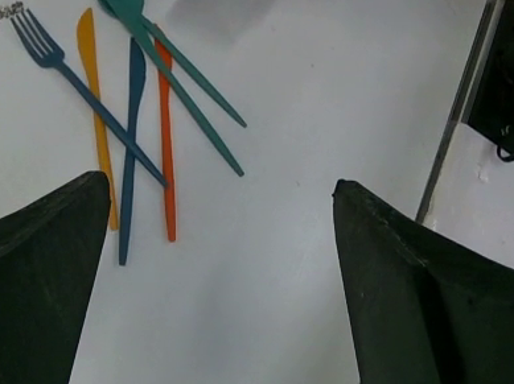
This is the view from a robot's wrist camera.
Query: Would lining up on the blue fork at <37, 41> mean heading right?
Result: no
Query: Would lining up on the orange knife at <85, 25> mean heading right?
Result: no
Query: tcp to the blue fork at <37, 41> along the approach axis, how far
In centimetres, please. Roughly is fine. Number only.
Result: 23
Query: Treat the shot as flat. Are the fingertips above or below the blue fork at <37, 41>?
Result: below
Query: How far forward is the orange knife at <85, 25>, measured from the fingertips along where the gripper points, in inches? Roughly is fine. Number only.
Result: 10
